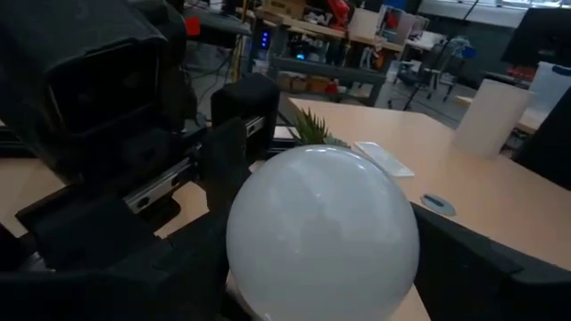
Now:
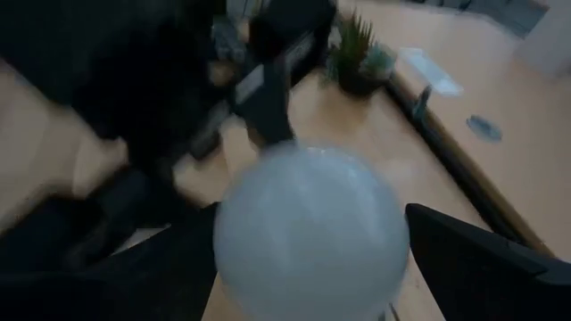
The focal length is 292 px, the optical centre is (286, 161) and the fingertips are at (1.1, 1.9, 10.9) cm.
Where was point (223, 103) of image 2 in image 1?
[184, 162]
